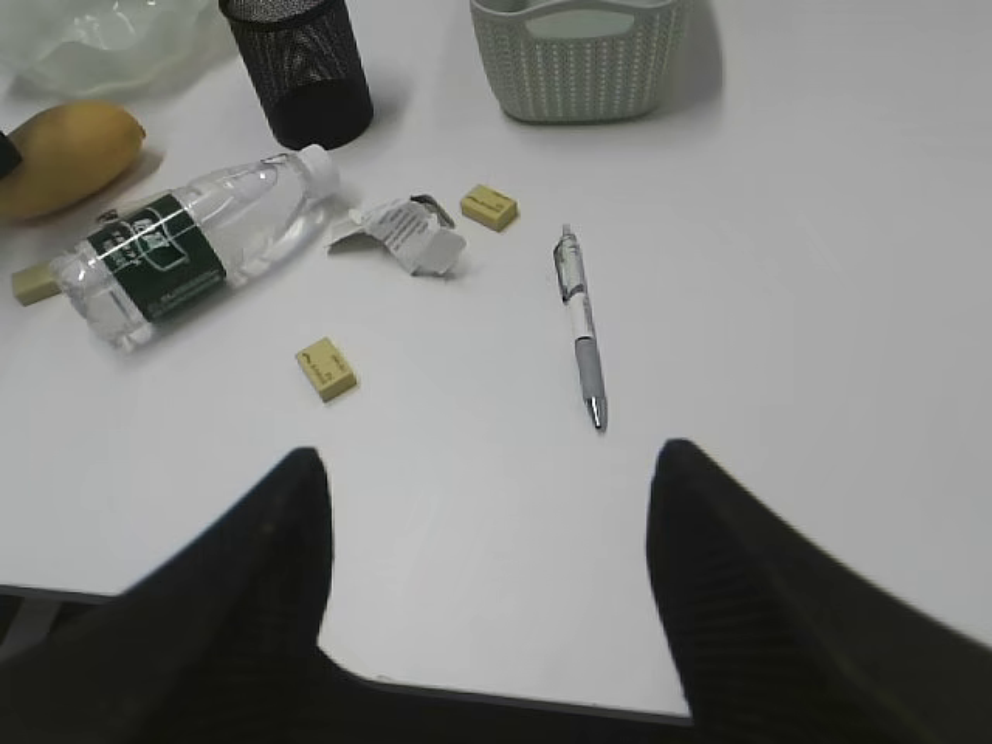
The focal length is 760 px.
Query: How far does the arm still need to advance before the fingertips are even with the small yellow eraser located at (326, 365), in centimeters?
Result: 28.0 centimeters.
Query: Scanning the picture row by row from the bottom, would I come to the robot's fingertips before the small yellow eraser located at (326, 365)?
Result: Yes.
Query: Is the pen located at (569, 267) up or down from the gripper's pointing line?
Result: Down.
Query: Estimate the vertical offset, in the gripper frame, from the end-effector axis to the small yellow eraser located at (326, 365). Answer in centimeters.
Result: 11.1 centimeters down.
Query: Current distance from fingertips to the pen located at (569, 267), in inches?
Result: 13.4 inches.
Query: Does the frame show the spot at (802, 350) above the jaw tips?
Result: Yes.
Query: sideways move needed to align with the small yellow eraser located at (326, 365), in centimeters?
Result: 8.7 centimeters left.
